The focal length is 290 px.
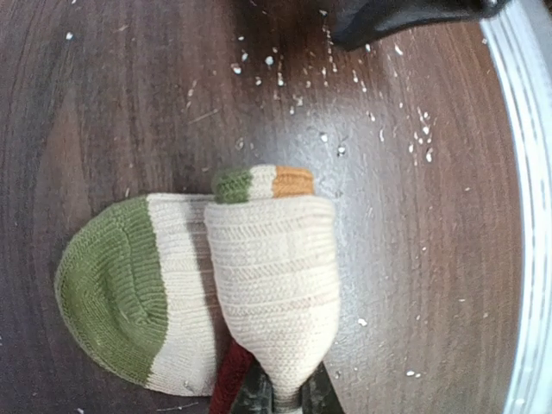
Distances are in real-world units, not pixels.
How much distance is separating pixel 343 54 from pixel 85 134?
4.65 inches

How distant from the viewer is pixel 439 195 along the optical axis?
13.8cm

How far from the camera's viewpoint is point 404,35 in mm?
136

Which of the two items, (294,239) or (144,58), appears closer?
(294,239)

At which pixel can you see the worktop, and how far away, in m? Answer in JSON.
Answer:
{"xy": [431, 260], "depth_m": 0.136}

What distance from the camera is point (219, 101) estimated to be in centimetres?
10.5

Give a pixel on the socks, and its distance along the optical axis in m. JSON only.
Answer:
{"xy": [269, 276], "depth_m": 0.073}

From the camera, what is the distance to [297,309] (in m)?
0.072

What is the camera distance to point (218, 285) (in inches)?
3.11

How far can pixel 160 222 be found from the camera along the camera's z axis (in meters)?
0.089

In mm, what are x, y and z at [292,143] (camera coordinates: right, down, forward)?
(4, -29, 114)

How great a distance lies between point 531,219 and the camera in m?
0.173

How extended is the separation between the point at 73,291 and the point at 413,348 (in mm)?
156

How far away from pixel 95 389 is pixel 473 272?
0.665ft

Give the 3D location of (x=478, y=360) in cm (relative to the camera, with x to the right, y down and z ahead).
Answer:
(13.3, 9.9, 15.2)

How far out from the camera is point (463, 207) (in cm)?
14.5

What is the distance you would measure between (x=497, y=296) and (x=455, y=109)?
0.414 ft

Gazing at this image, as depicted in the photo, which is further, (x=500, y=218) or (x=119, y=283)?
(x=500, y=218)
